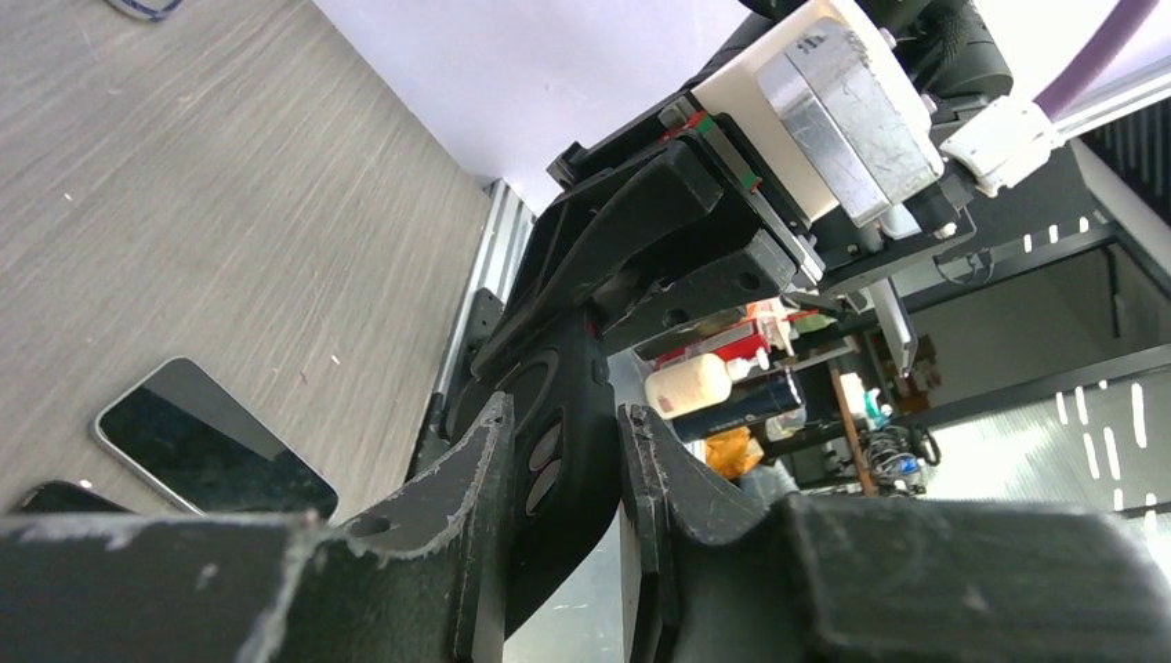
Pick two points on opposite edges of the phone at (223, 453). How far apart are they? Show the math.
Real size ~ 6.9 cm
Edge pixels: (178, 504), (256, 418)
Size in the image = sqrt((256 - 178)**2 + (504 - 418)**2) = 116 px
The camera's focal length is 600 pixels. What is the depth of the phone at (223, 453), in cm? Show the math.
Distance = focal length * real size / size in the image = 600 * 6.9 / 116 = 35.7 cm
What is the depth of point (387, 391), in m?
0.51
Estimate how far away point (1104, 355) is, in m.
3.74
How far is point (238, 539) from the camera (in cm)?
3.3
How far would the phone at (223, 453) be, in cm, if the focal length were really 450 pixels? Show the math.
Distance = focal length * real size / size in the image = 450 * 6.9 / 116 = 26.8 cm
